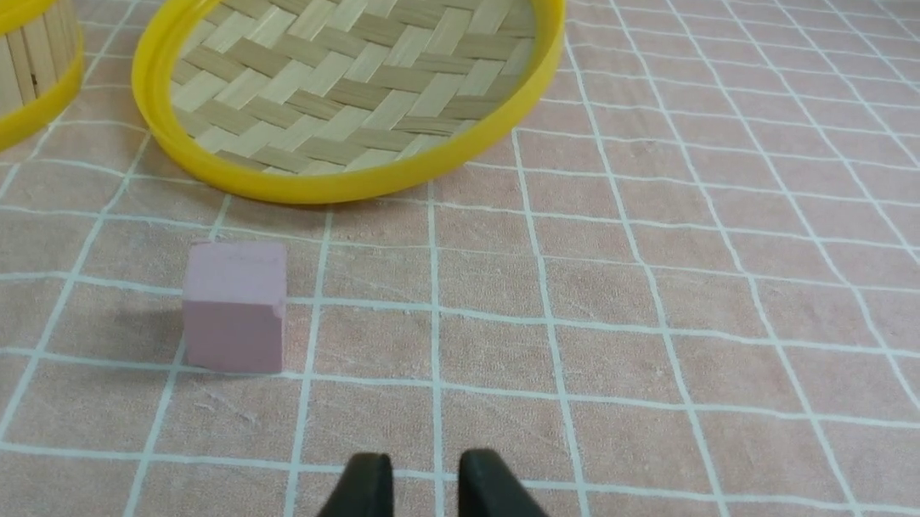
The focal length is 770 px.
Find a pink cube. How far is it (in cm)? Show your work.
Pixel: (234, 282)
Edges: (234, 242), (234, 372)
Size in the image = 372 - 242 = 130 px
True size ≈ 4.7 cm
Distance = focal length · true size / size in the image = 770 · 4.7 / 130 = 27.8 cm
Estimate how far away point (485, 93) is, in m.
0.370
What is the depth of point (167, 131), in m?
0.379
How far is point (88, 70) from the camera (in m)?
0.435
